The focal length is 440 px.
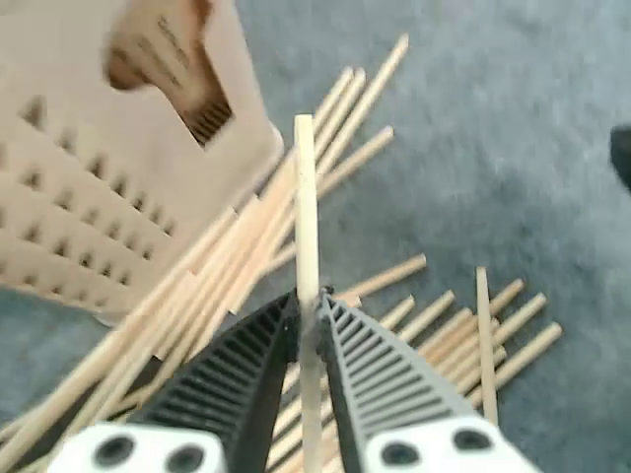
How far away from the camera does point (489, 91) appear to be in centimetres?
25.6

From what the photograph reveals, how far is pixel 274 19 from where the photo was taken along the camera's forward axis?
0.29 meters

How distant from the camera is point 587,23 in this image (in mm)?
263

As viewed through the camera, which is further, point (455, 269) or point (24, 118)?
point (455, 269)

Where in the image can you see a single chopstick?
(305, 197)

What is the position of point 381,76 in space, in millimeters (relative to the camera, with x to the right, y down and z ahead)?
(39, -96, 264)

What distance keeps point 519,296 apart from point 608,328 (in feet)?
0.14

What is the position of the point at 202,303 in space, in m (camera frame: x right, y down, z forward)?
(-0.058, 0.033, 0.229)

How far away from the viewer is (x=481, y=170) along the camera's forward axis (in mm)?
242

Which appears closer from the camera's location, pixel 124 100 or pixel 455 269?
pixel 124 100

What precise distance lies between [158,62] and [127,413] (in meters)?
0.16

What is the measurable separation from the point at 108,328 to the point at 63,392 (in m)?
0.04

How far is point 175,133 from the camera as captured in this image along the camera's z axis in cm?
17.9

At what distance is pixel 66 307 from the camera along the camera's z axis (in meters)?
0.24

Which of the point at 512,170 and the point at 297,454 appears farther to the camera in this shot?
the point at 512,170

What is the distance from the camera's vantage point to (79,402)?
0.741ft

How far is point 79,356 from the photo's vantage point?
23.5cm

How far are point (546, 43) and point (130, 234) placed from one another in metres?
0.25
